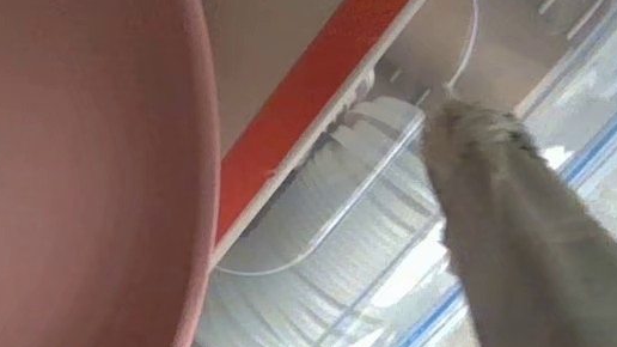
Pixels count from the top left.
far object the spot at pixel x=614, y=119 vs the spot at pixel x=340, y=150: The spot at pixel x=340, y=150.
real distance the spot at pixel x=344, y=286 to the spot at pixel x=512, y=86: 112 millimetres.
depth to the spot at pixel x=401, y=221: 353 millimetres.
